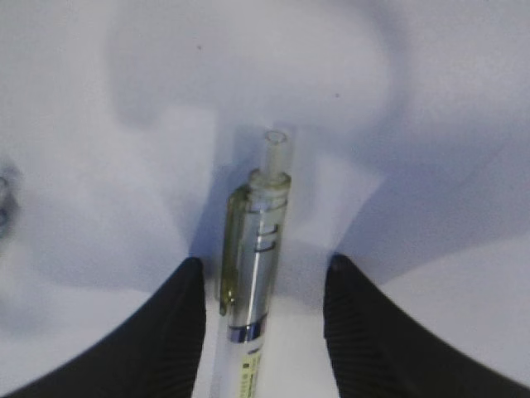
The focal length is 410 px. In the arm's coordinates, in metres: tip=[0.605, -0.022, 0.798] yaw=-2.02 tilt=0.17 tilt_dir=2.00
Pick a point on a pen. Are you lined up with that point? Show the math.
Pen: pixel (252, 265)
Spot straight below the gripper: (263, 268)
Offset right in the image ≈ -0.002 m
Offset up in the image ≈ 0.009 m
Image right, in the arm's axes = (cos(yaw), sin(yaw)) = (cos(-2.02), sin(-2.02)) = (-0.434, -0.901)
Image up, in the arm's axes = (-sin(yaw), cos(yaw)) = (0.901, -0.434)
Move = offset right × image right + offset up × image up = -0.002 × (-0.434, -0.901) + 0.009 × (0.901, -0.434) = (0.009, -0.002) m
Target = tip + move = (0.605, -0.022) + (0.009, -0.002) = (0.614, -0.024) m
Length of the move = √(0.009² + (-0.002)²) = 0.009 m
Lined up (within 0.02 m)? 0.009 < 0.02, so yes
